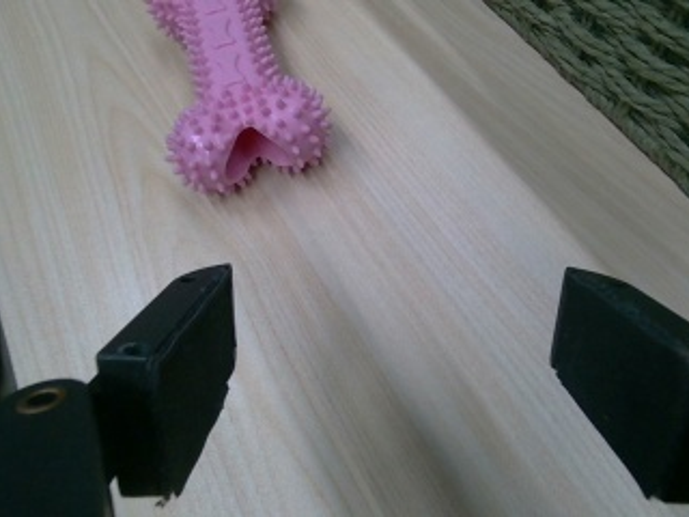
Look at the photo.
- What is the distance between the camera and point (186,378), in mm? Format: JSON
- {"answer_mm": 74}
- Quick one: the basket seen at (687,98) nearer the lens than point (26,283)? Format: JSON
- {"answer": true}
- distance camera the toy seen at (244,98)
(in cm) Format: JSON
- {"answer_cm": 16.1}
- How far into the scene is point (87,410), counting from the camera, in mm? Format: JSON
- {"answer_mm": 60}
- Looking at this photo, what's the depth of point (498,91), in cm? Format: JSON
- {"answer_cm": 18.3}
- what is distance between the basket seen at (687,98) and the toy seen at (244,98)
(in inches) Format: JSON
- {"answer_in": 5.5}
